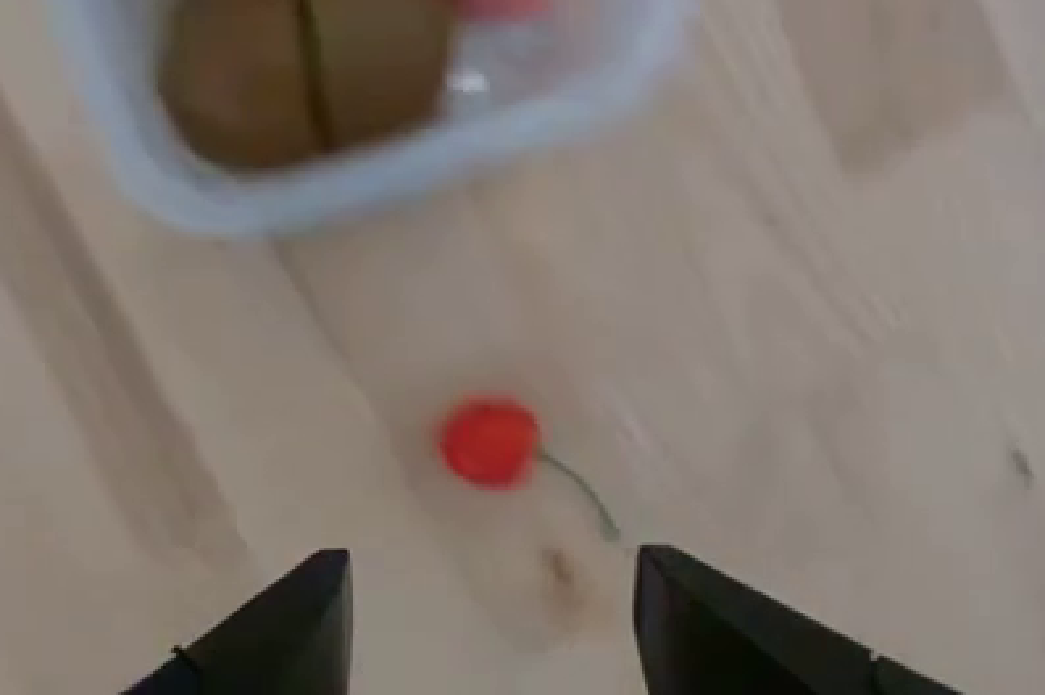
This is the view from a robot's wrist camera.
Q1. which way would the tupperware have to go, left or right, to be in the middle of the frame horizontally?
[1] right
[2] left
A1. 1

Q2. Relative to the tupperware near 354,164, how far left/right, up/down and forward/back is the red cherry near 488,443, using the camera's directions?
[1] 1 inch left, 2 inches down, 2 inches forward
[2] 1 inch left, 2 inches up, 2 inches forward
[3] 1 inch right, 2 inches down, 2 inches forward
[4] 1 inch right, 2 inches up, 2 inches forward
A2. 3

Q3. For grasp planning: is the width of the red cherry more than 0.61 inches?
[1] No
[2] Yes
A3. 2

